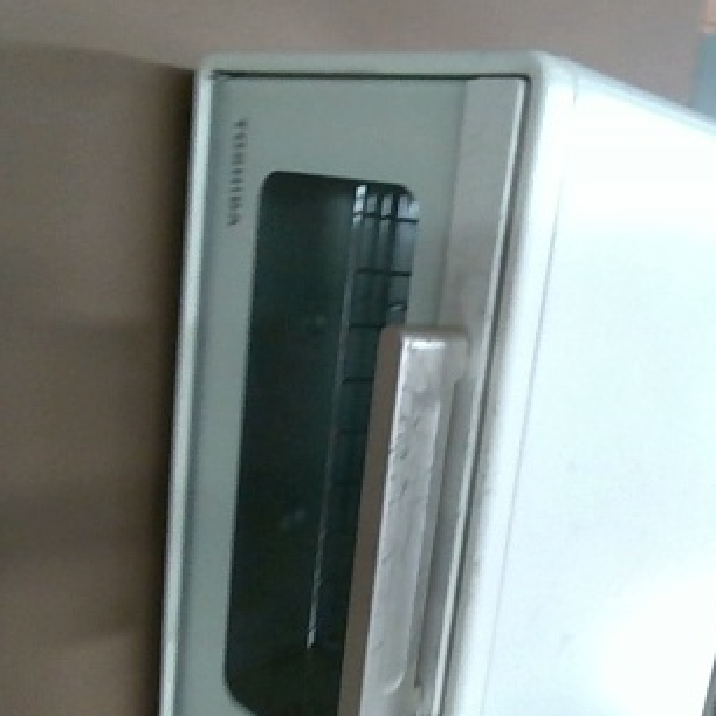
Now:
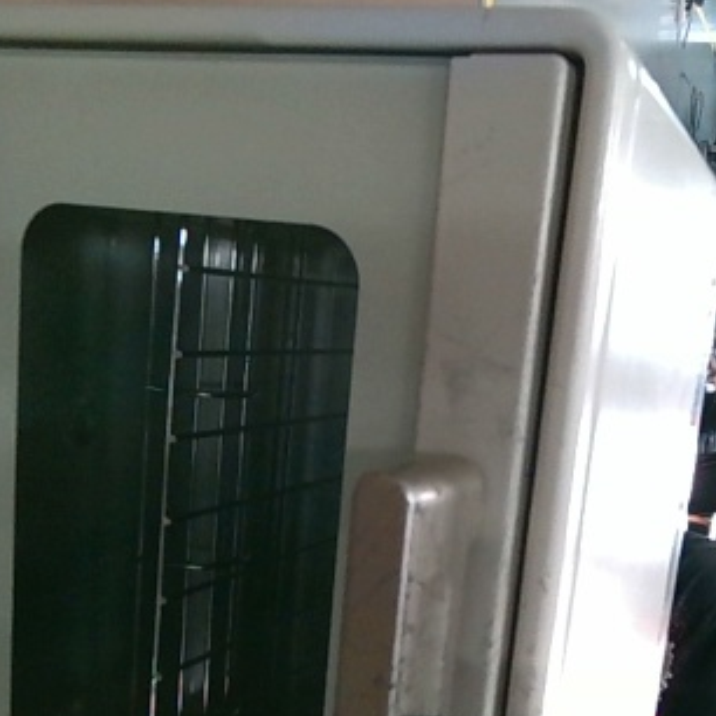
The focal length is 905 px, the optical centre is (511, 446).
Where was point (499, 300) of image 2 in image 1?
[482, 231]
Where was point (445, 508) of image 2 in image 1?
[435, 352]
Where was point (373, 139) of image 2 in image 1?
[428, 131]
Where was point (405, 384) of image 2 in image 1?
[435, 283]
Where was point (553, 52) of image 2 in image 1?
[517, 76]
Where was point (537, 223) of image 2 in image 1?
[502, 183]
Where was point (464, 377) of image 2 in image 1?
[462, 279]
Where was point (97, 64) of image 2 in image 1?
[301, 85]
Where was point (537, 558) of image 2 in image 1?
[493, 394]
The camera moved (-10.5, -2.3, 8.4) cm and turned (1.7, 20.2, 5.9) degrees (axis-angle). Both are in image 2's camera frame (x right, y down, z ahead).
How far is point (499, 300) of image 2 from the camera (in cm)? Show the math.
In image 1: (482, 231)
Lens distortion: small
With the camera's turn undone = (482, 231) rotated by (-1.7, -20.2, -5.9) degrees = (123, 265)
Parallax in x = 123 - 499 = -376 px
Pixels from centre = 123 - 511 = -388 px
Depth = (focal length * move right - pixels from centre * move ahead) / parallax = (905 * (-10.5) - (-388) * 8.4) / (-376) = (-9502.5 - (-3259.2)) / (-376) = -6243.3 / (-376) = 16.6 cm
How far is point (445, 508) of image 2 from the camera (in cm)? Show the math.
In image 1: (435, 352)
Lens distortion: small
With the camera's turn undone = (435, 352) rotated by (-1.7, -20.2, -5.9) degrees = (81, 398)
Parallax in x = 81 - 445 = -364 px
Pixels from centre = 81 - 511 = -430 px
Depth = (focal length * move right - pixels from centre * move ahead) / parallax = (905 * (-10.5) - (-430) * 8.4) / (-364) = (-9502.5 - (-3612)) / (-364) = -5890.5 / (-364) = 16.2 cm
